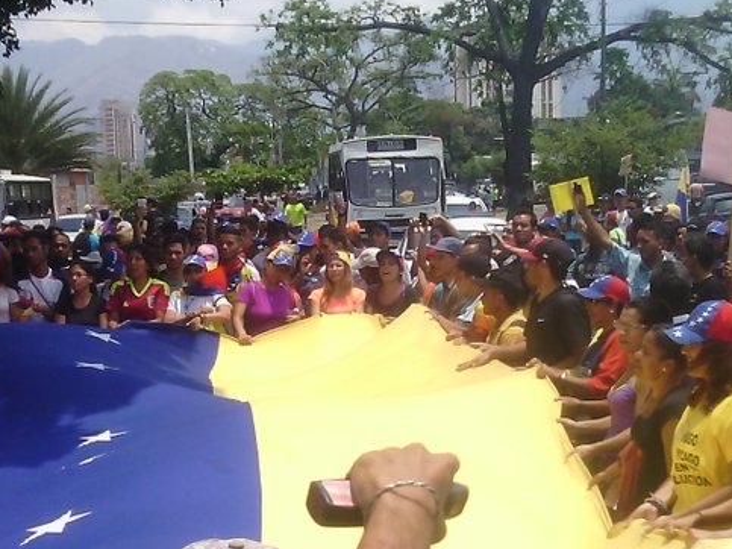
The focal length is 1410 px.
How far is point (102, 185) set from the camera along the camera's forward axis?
7780cm

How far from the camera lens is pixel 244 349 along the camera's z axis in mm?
9652

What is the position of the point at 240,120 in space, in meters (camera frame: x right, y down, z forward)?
(-6.55, -7.96, 74.84)

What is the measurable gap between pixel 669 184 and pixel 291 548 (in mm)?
48359

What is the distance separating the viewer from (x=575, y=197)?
1231cm

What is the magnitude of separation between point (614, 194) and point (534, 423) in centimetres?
2402

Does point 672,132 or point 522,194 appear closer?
point 522,194

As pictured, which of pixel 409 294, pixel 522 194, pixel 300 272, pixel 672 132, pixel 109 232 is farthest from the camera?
pixel 672 132

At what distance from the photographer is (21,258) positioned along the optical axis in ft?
43.3

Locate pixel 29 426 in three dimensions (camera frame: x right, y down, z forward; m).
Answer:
(-1.72, 0.78, 7.23)

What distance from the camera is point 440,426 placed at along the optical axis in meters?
6.30

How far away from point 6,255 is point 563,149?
2753 cm

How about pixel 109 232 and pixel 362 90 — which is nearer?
pixel 109 232

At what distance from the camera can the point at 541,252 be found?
767cm

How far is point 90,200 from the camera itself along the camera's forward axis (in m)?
63.2

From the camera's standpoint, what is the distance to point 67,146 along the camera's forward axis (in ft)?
195

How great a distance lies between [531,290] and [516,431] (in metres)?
2.14

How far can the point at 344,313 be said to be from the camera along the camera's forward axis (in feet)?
33.0

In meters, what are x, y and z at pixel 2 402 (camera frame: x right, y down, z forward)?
(-1.94, 0.69, 7.53)

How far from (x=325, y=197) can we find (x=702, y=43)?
9493 mm

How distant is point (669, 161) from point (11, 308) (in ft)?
113

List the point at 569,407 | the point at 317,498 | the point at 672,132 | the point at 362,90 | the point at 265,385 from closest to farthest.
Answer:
1. the point at 317,498
2. the point at 569,407
3. the point at 265,385
4. the point at 672,132
5. the point at 362,90

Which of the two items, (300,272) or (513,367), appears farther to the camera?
(300,272)
